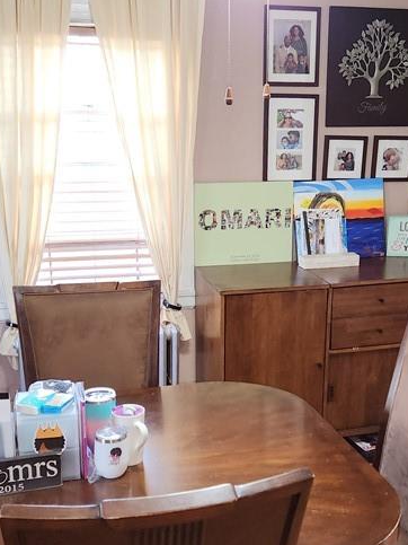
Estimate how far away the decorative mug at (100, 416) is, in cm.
217.6
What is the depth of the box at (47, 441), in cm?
200.4
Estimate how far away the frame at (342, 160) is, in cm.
392.8
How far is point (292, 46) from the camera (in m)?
3.62
